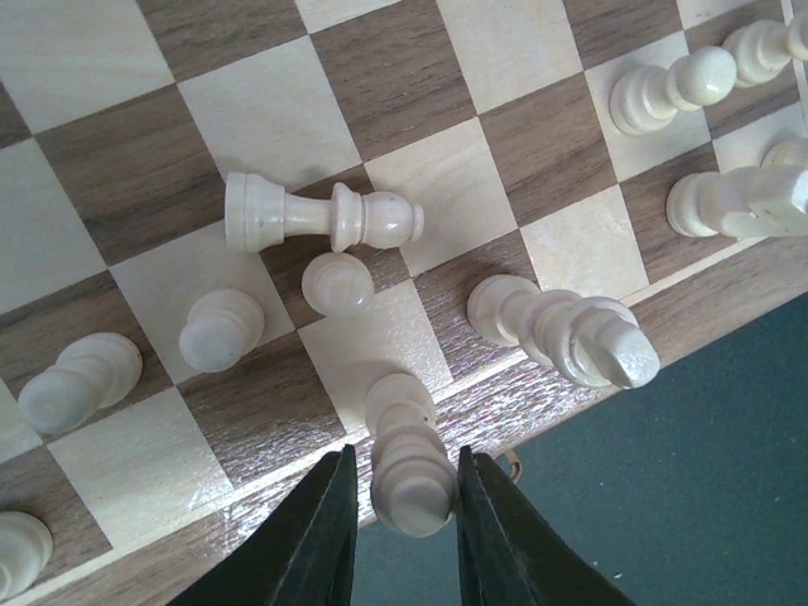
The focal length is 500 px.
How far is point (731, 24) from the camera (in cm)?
13.0
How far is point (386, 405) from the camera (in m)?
0.118
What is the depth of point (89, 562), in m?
0.116
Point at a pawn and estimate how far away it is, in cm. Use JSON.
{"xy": [652, 94], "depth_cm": 11.6}
